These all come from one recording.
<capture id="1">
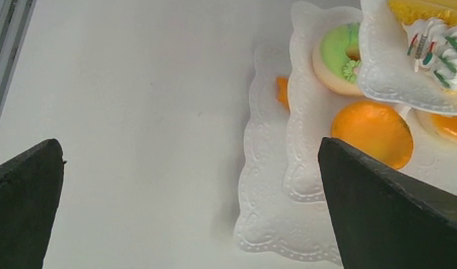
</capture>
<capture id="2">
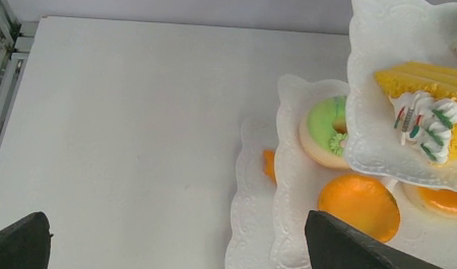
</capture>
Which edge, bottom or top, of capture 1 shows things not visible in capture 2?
bottom
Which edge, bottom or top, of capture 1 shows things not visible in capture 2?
bottom
